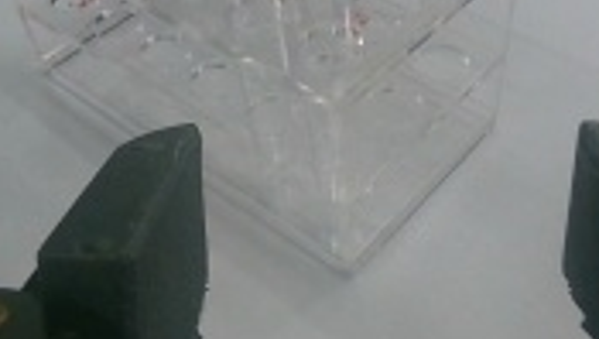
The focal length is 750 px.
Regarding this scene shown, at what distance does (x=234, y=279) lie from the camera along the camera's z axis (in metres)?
0.224

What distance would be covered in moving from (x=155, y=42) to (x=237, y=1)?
57mm

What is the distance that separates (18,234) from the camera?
242 mm

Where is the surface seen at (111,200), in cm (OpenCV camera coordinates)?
(-2.1, 0.4, 8.5)

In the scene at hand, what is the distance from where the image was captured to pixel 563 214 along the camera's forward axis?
0.752 ft

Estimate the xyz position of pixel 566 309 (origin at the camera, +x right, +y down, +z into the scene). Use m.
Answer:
(0.076, 0.040, 0.208)

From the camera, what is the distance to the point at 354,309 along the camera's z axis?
0.214 metres

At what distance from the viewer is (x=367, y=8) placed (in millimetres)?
191

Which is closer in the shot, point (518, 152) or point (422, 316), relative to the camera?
point (422, 316)

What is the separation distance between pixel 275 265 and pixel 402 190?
0.149 feet

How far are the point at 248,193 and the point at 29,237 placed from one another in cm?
7.1

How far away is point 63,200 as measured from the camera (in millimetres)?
250

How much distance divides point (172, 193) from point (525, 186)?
6.82 inches

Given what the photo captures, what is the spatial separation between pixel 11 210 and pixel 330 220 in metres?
0.109

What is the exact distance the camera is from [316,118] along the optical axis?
182 millimetres

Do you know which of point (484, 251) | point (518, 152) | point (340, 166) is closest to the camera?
point (340, 166)

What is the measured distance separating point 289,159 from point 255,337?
2.02 inches

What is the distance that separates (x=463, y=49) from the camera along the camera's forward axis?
23.5cm

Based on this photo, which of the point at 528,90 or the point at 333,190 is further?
the point at 528,90

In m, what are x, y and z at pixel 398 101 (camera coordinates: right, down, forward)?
(0.030, -0.020, 0.223)

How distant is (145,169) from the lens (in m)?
0.092

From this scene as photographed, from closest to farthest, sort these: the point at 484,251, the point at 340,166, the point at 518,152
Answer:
the point at 340,166 < the point at 484,251 < the point at 518,152

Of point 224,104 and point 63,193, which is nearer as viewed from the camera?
point 224,104
